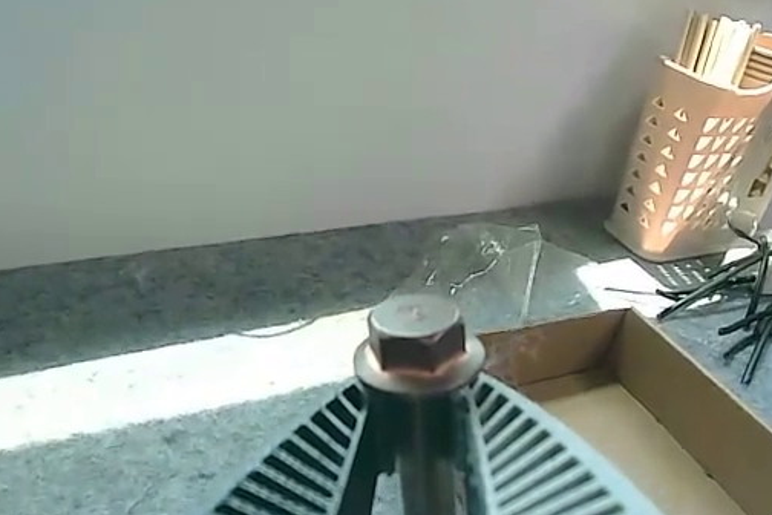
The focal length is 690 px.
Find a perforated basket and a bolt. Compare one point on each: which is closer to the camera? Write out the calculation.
Perforated basket: pixel (714, 143), depth ≈ 57.8 cm
Bolt: pixel (417, 334), depth ≈ 10.7 cm
Comparison: 10.7 < 57.8
Closer: bolt
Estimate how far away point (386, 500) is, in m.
0.337
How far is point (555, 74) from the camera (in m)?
0.589
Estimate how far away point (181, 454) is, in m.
0.339
